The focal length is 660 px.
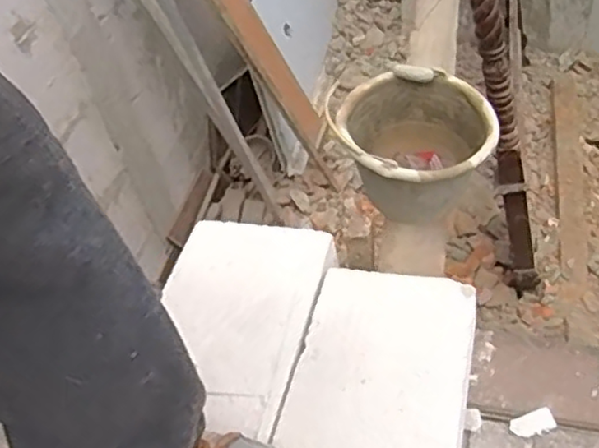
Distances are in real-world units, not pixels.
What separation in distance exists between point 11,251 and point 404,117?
100.9 cm

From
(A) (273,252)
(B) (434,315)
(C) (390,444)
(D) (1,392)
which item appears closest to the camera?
(D) (1,392)

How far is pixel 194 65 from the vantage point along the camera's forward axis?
268.4 cm

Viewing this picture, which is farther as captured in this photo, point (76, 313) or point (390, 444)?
point (390, 444)

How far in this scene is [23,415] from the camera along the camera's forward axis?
0.55m

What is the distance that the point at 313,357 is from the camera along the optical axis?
821 mm

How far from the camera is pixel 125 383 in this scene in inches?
20.72

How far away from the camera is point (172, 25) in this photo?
101.51 inches

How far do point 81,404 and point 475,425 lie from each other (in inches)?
23.67

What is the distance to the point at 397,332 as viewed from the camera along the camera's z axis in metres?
0.82

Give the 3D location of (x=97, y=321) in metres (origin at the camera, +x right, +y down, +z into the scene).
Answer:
(-0.127, 0.061, 0.468)

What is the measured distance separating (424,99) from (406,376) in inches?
25.92

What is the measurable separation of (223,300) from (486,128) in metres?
0.58

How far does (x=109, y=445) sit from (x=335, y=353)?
1.033 ft

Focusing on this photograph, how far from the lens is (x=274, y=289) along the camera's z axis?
894 mm

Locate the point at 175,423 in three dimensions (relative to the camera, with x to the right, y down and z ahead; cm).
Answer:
(-9.4, 15.8, 58.3)

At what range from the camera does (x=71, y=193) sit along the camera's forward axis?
0.41 m

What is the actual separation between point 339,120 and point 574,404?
1.952ft

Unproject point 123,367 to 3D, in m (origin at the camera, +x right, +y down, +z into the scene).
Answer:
(-0.120, 0.099, 0.512)

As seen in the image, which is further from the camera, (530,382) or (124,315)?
(530,382)

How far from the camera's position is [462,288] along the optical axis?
2.750 ft

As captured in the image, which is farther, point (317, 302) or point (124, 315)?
point (317, 302)

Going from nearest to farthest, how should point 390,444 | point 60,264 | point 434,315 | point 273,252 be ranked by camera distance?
1. point 60,264
2. point 390,444
3. point 434,315
4. point 273,252
